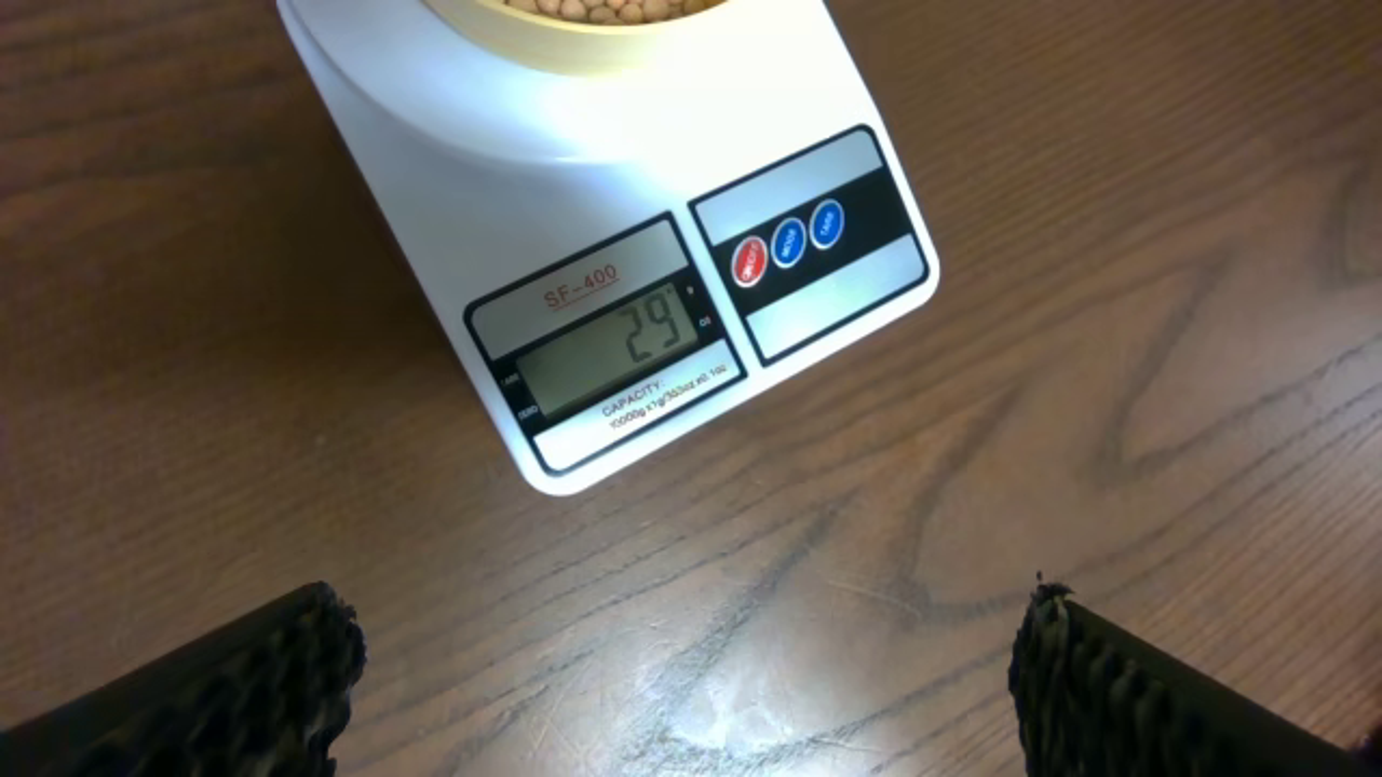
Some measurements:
Operator: is a 3 cm opening between the fingers too small for the display? Write 1 for yes and 0 for no.
Robot: 0
Operator: With respect to the picture, does the scale @ (655,216) head down or up to reach the display?
Robot: down
